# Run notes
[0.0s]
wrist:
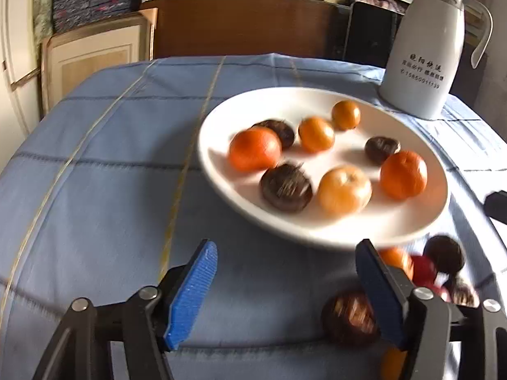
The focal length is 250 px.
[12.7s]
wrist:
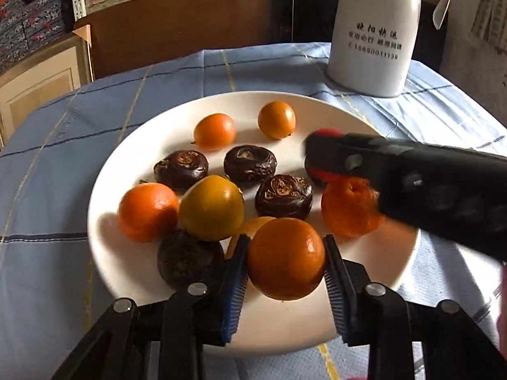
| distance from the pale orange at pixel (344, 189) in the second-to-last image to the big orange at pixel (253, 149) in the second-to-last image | 3.0 in |
